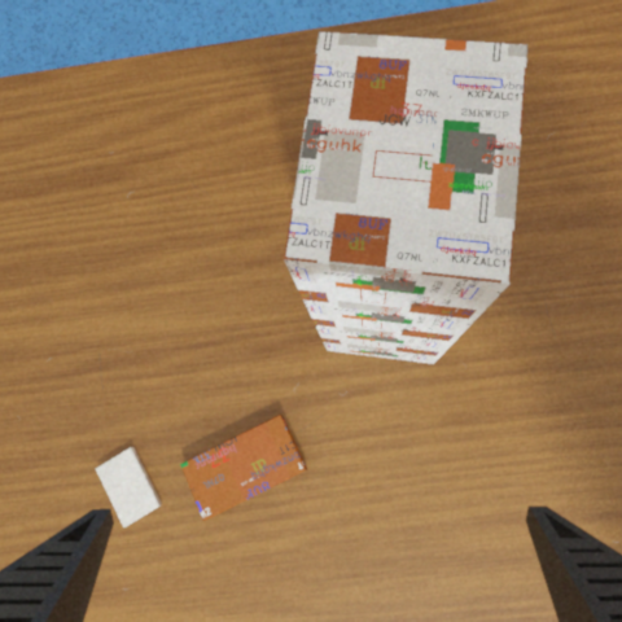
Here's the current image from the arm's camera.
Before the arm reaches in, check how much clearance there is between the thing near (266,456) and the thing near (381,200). 6.2 cm
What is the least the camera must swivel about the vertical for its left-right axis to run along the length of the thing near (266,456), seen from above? 26°
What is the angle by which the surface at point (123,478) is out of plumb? 90°
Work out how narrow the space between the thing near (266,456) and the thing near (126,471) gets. 2.8 cm
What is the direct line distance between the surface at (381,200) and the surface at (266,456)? 26.9 cm
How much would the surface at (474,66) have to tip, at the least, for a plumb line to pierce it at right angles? 0°
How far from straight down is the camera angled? 13°
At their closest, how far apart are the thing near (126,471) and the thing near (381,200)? 17.1 cm
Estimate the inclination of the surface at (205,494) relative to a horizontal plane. 0°
